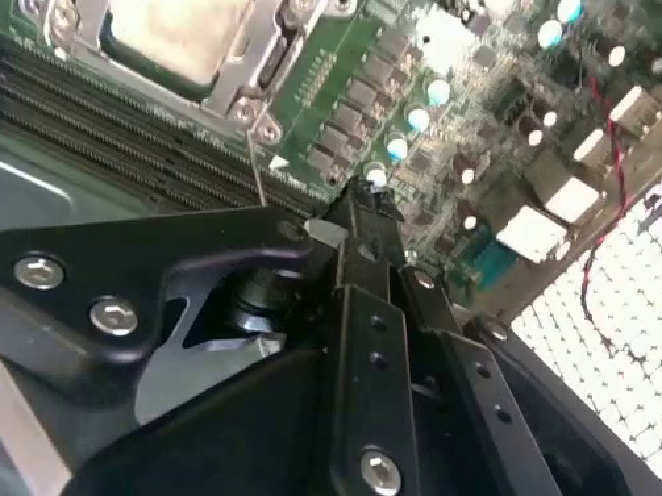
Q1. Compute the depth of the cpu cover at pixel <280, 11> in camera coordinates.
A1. Around 0.176 metres

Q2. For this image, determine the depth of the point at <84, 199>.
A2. Around 0.219 metres

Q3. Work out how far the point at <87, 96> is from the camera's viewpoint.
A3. Around 0.198 metres

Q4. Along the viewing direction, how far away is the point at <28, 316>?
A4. Around 0.064 metres

